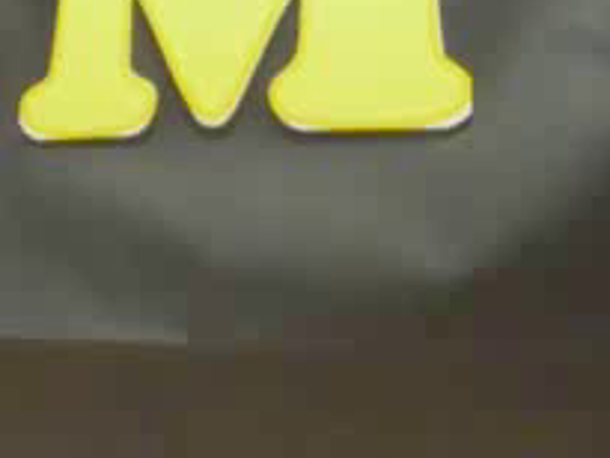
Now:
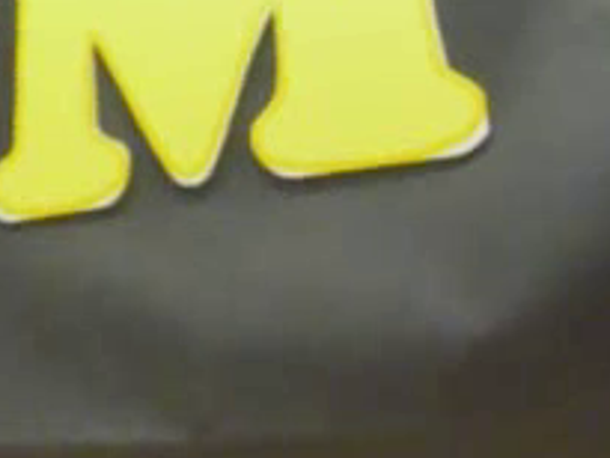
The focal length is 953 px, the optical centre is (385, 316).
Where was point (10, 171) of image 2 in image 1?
[43, 95]
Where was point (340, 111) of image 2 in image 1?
[349, 80]
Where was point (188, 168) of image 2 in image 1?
[210, 111]
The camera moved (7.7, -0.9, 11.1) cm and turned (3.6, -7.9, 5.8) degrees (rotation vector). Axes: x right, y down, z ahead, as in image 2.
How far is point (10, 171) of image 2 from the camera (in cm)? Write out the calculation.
Match in image 1: (43, 95)
Lens distortion: too large to triangulate
Depth by eye ~ 62.1 cm
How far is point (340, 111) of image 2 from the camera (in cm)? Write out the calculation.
Match in image 1: (349, 80)
Lens distortion: too large to triangulate
Depth by eye ~ 57.7 cm
